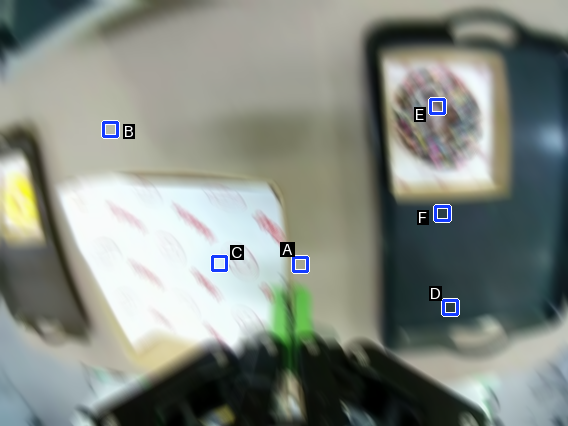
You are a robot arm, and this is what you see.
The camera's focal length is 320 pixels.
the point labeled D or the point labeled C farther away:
The point labeled D
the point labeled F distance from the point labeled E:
127 millimeters
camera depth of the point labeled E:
265 millimeters
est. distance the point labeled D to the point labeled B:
500 millimeters
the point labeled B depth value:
364 millimeters
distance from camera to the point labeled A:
383 millimeters
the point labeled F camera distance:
337 millimeters
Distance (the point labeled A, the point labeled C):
226 millimeters
